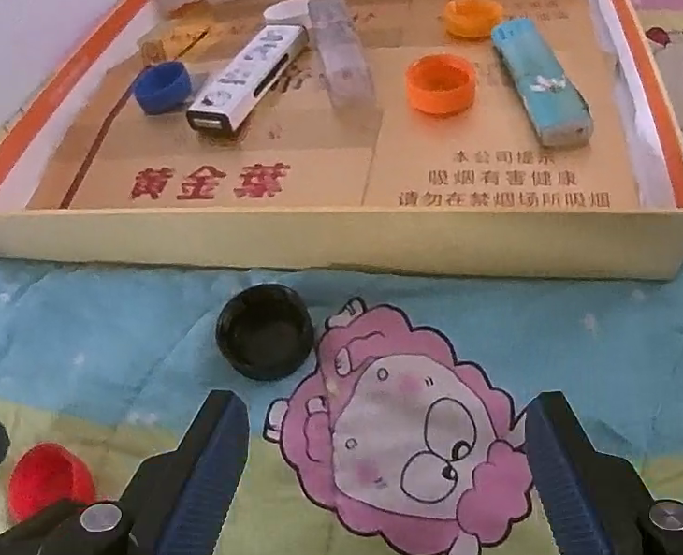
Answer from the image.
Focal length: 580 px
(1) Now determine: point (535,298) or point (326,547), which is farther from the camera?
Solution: point (535,298)
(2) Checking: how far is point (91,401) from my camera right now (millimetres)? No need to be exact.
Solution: 187
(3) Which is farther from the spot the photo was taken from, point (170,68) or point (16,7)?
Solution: point (16,7)
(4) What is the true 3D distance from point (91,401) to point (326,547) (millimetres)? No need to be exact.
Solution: 98
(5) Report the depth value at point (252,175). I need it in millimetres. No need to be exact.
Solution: 236
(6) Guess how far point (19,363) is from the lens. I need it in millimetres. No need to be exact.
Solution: 203
